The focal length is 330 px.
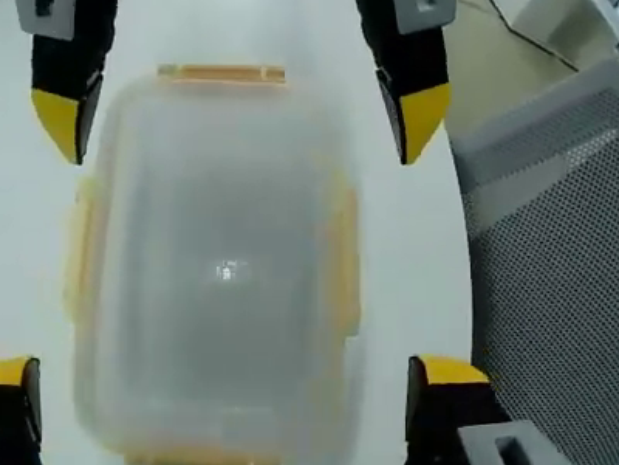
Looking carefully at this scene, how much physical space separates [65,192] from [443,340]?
283mm

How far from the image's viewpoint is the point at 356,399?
0.192m

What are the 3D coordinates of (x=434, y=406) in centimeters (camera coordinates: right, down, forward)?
(3.7, 4.8, 7.8)

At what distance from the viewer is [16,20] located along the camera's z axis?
18.8 cm

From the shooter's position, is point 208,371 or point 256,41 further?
point 256,41

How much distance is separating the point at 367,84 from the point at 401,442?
0.885 feet

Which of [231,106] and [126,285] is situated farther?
[231,106]

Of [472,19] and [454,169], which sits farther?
[472,19]

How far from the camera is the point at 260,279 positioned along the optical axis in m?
0.194

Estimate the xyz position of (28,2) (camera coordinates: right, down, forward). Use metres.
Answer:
(-0.079, -0.069, 0.051)

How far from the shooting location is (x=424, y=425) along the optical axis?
7.3 centimetres

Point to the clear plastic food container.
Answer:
[217,275]

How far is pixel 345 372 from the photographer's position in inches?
7.64

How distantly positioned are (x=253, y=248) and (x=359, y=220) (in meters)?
0.073

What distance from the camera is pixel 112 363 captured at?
0.532 feet

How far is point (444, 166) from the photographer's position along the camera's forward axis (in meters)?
0.244

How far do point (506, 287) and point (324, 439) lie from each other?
0.181 metres

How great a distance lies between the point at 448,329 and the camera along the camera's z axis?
0.215 m

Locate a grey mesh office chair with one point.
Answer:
[573, 251]
